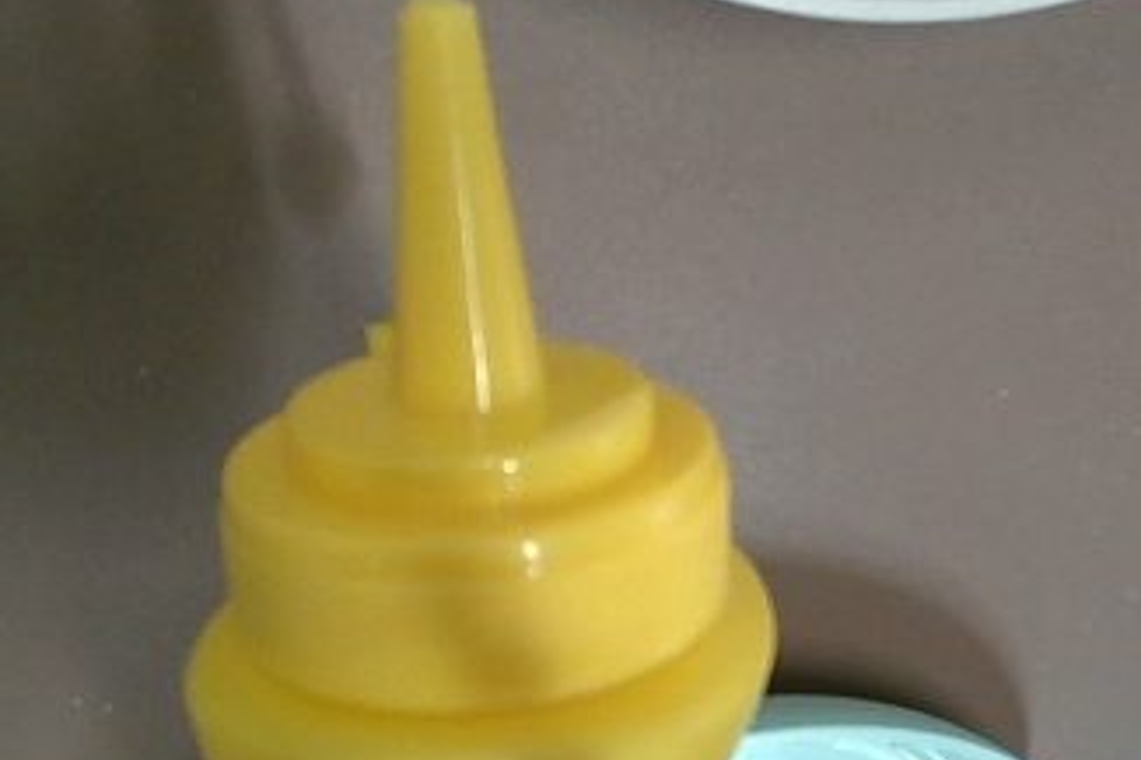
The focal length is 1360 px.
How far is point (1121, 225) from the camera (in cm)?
23.2
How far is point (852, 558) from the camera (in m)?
0.261
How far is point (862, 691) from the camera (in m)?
0.286
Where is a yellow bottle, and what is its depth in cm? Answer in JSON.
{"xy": [477, 677], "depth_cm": 8.6}
